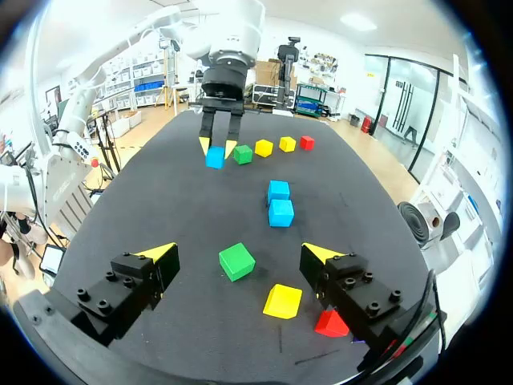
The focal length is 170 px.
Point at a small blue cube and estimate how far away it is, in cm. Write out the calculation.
Pixel: (280, 208)
Opposite edges: (281, 200), (281, 226)
Apparent size = 226 - 200 = 26 px
Real size: about 3.9 cm
Depth = focal length * real size / apparent size = 170 * 3.9 / 26 = 25.5 cm
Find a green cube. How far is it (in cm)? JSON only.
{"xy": [236, 260], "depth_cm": 17.0}
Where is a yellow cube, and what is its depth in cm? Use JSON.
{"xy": [282, 305], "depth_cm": 13.1}
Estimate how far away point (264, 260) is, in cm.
20.3
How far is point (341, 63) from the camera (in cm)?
320.1
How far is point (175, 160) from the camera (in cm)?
36.3
